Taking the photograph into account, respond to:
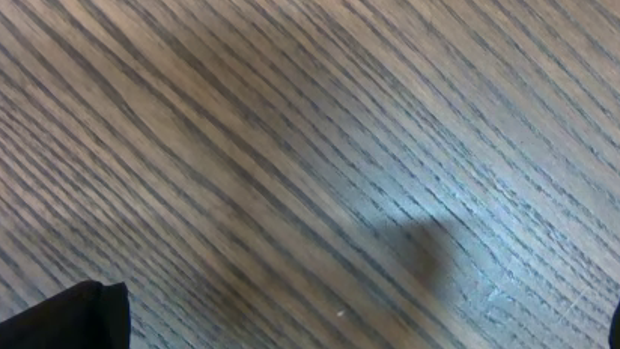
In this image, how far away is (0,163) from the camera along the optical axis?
0.147 meters

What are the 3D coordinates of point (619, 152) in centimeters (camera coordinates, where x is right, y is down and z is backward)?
(10.2, -0.7, -15.2)

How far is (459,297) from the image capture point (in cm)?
14.8

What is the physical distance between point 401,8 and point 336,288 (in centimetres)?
8.9

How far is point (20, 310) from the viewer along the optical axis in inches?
5.72

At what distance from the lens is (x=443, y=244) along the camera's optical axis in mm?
149

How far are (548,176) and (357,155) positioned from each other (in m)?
0.062

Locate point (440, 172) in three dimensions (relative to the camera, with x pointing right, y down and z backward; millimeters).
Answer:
(41, -1, -150)

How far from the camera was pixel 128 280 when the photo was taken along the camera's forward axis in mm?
146

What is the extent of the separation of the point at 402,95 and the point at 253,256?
6.6cm

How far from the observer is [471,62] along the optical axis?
0.152 m

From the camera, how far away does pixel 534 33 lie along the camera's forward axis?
0.153m

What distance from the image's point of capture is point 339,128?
0.149 m

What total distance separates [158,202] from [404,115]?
7.8 cm

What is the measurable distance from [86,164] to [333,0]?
0.089 m

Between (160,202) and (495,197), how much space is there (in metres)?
0.102

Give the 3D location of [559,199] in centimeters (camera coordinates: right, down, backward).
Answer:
(8.0, 0.8, -15.0)

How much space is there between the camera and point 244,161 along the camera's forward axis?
14.8 cm
